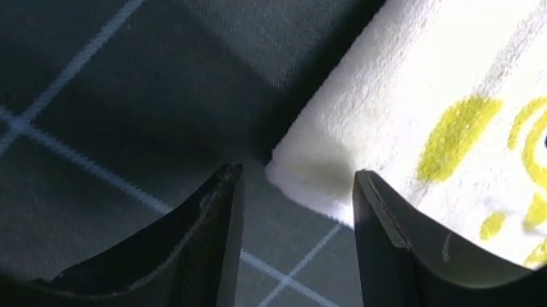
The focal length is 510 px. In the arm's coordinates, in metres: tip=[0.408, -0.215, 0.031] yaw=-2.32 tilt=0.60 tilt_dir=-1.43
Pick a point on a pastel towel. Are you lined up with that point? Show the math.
Pastel towel: at (528, 91)
Going straight down, the gripper lands at: (292, 169)
Offset right in the image: about 0.098 m
Offset up in the image: about 0.009 m
Image right, in the arm's axes = (cos(yaw), sin(yaw)) = (cos(-2.32), sin(-2.32)) = (-0.681, -0.732)
Image up, in the arm's axes = (-sin(yaw), cos(yaw)) = (0.732, -0.681)
Move = offset right * image right + offset up * image up = 0.098 * (-0.681, -0.732) + 0.009 * (0.732, -0.681) = (-0.060, -0.078) m
New position = tip + move = (0.408, -0.215) + (-0.060, -0.078) = (0.348, -0.293) m
Length of the move = sqrt((-0.060)^2 + (-0.078)^2) = 0.098 m
Lined up (within 0.02 m)? 0.098 >= 0.02, so no
